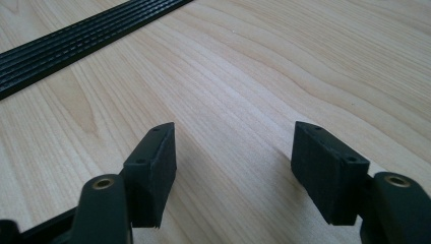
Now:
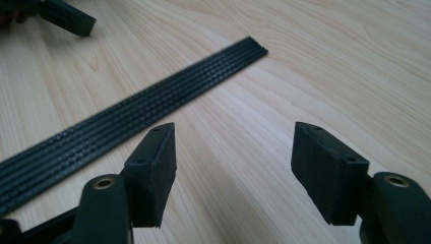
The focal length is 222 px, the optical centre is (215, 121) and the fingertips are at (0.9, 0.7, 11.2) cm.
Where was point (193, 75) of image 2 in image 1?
[127, 11]
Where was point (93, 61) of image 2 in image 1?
[13, 4]
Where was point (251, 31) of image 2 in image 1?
out of view
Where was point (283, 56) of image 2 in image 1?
out of view
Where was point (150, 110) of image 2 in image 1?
[76, 44]
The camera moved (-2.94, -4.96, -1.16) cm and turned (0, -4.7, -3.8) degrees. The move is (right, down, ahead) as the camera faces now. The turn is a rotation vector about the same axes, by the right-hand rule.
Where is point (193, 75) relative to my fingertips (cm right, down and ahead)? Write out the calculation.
Match in image 1: (127, 11)
Lens distortion: small
Corrected for the turn = (127, 11) rotated by (0, 4.7, 3.8) degrees = (155, 9)
Disparity in y = 9 - 75 = -66 px
Pixels from centre = 9 - 121 = -112 px
Depth = (focal length * move down - pixels from centre * move ahead) / disparity = (222 * (-4.96) - (-112) * (-1.16)) / (-66) = (-1101.12 - 129.92) / (-66) = -1231.04 / (-66) = 18.7 cm
Right of the camera = (x - centre x) * depth / focal length = (193 - 215) * 18.7 / 222 = -1.9 cm
Down from the camera = (y - centre y) * depth / focal length = (75 - 121) * 18.7 / 222 = -3.9 cm
From the fingertips = (right, down, depth) - fingertips = (-1.9, -3.9, 18.7) - (0.9, 0.7, 11.2) = (-2.8, -4.6, 7.5) cm
If I closed now, would that point be between the fingertips? no
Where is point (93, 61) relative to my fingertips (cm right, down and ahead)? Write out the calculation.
Match in image 1: (13, 4)
Lens distortion: small
Corrected for the turn = (13, 4) rotated by (0, 4.7, 3.8) degrees = (51, 0)
Disparity in y = 0 - 61 = -61 px
Pixels from centre = 0 - 121 = -121 px
Depth = (focal length * move down - pixels from centre * move ahead) / disparity = (222 * (-4.96) - (-121) * (-1.16)) / (-61) = (-1101.12 - 140.36) / (-61) = -1241.48 / (-61) = 20.4 cm
Right of the camera: about -11.4 cm
Down from the camera: about -5.6 cm
From the fingertips = (right, down, depth) - fingertips = (-11.4, -5.6, 20.4) - (0.9, 0.7, 11.2) = (-12.3, -6.3, 9.2) cm
If I closed now, would that point be between the fingertips? no
